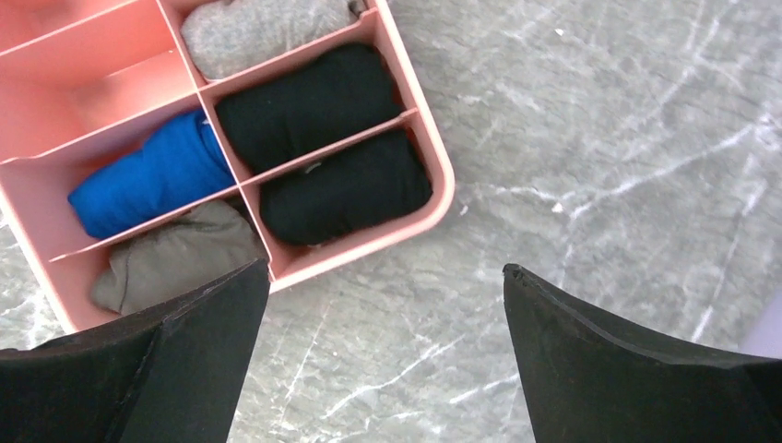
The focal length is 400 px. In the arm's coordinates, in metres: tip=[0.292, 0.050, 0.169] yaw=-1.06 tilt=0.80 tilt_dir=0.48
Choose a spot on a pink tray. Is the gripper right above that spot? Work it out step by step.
Pink tray: at (101, 77)
Where the gripper would land: (384, 243)
Gap right in the image ≈ -0.208 m
Gap up in the image ≈ 0.113 m
Image right, in the arm's axes = (cos(yaw), sin(yaw)) = (cos(-1.06), sin(-1.06)) = (0.489, -0.872)
Image up, in the arm's axes = (-sin(yaw), cos(yaw)) = (0.872, 0.489)
Move = gap right × image right + gap up × image up = -0.208 × (0.489, -0.872) + 0.113 × (0.872, 0.489) = (-0.003, 0.237) m
Target = tip + move = (0.292, 0.050) + (-0.003, 0.237) = (0.289, 0.287) m
Length of the move = √((-0.003)² + 0.237²) = 0.237 m
Lined up (within 0.02 m)? 0.237 ≥ 0.02, so no
